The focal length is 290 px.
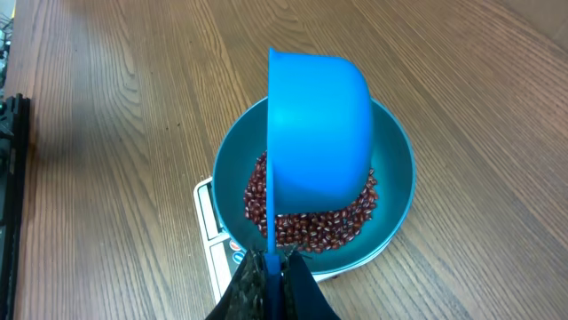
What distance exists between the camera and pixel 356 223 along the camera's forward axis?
0.875 ft

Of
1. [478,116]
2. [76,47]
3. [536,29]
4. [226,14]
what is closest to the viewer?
[478,116]

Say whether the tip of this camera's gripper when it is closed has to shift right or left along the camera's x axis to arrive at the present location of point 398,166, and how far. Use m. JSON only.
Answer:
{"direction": "right", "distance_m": 0.099}

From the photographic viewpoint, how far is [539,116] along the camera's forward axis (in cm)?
31.7

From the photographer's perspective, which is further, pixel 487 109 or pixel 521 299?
pixel 487 109

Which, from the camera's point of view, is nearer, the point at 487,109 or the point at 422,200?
the point at 422,200

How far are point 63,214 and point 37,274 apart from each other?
7.8cm

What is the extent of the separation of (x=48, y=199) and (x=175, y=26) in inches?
13.85

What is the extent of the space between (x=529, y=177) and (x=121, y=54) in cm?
63.0

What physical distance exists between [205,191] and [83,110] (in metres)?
0.301

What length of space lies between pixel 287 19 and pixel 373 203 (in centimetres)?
34.1

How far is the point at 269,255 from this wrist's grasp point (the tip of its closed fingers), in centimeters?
1.3

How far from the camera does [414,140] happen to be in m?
0.336

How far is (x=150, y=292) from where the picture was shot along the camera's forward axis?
1.075 feet

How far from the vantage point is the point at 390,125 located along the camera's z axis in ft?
0.795

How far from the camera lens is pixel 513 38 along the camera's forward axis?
365 mm

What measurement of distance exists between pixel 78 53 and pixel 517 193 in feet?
2.384

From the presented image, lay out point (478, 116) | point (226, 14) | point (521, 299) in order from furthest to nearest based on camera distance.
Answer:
1. point (226, 14)
2. point (478, 116)
3. point (521, 299)

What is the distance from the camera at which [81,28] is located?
59.1cm

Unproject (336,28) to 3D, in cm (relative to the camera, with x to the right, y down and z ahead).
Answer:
(8.4, -19.7, 43.6)

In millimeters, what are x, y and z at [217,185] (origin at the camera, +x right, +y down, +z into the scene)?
(-56, 23, 254)

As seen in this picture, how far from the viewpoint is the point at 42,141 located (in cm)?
47.2

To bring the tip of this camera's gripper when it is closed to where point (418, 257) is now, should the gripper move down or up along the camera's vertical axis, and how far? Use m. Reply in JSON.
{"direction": "down", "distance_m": 0.063}

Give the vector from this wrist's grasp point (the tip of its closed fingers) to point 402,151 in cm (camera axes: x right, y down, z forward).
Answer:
(9.9, -4.1, 14.0)

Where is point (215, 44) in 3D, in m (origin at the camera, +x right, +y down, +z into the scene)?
(-0.110, -0.191, 0.479)

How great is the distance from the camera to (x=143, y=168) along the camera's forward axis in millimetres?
403

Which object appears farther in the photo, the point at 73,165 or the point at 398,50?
the point at 73,165
